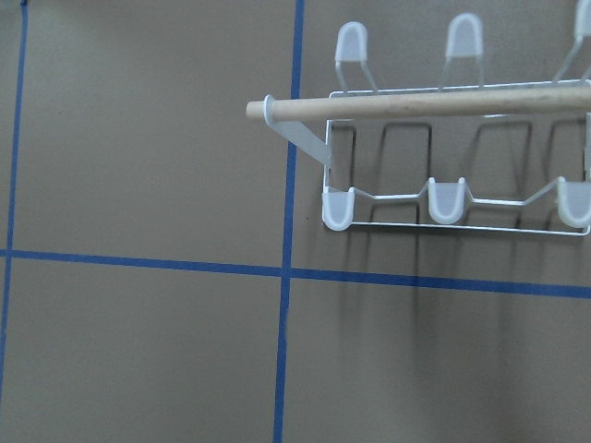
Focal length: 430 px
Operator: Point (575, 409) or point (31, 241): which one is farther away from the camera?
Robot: Looks like point (31, 241).
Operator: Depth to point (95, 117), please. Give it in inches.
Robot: Around 21.0 inches.
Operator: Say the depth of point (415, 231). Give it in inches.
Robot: Maybe 15.8 inches.
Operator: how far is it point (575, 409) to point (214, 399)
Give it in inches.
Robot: About 13.4 inches.
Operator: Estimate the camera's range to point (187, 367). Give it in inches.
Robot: About 18.5 inches.
